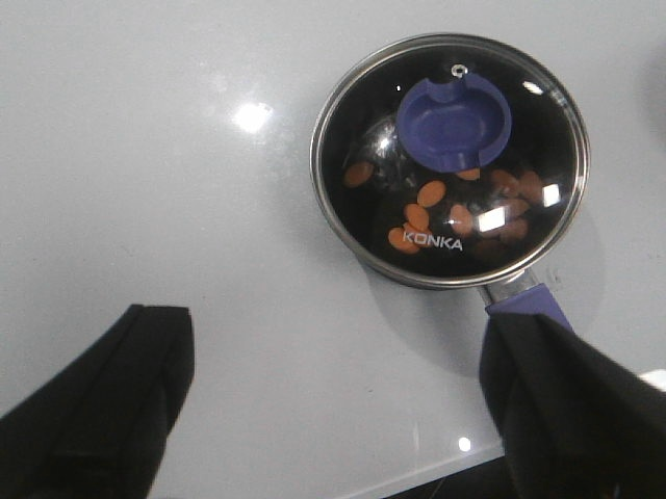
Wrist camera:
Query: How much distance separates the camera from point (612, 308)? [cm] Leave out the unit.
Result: 37.7
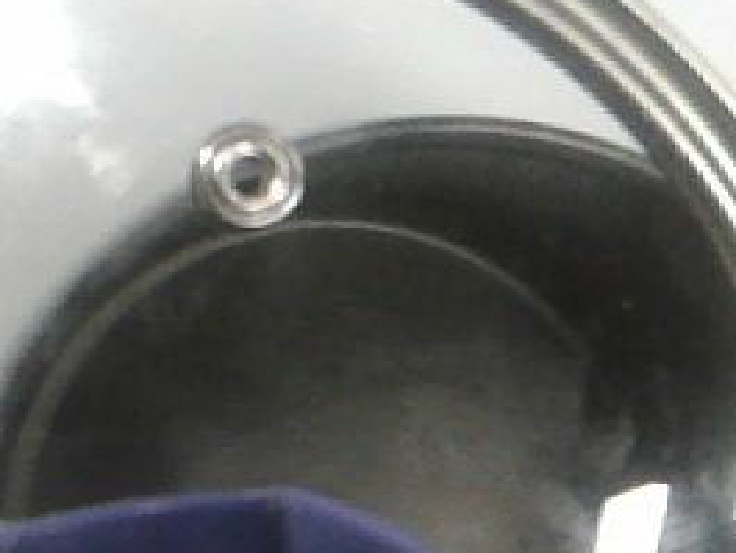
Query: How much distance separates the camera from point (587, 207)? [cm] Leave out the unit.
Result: 27.3
